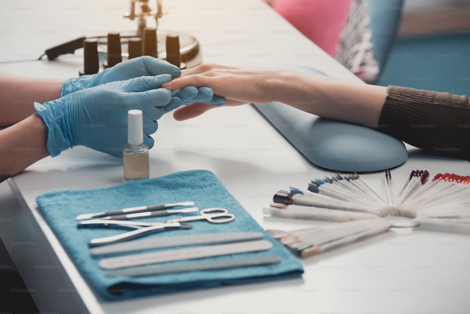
Q: What would the nail file at (173, 241) measure tip to tip, in centimetres? Roughly is fine. Answer in a sentence.
A: I'd say 17 cm.
Q: What's the minimum gripper opening that fits around the padded hand rest at (334, 139), in centimetres? Roughly is fine. Tell me briefly.
A: Somewhere near 11 cm.
Q: Please give distance of the padded hand rest at (334, 139) from the blue latex glove at (142, 71). I need it in centimetres. Roughly is fine. Answer in a sentence.
A: It's about 27 cm.
Q: Find which of the nail file at (173, 241) and the padded hand rest at (334, 139) lies farther from the camera. Answer in a sentence.
A: It's the padded hand rest.
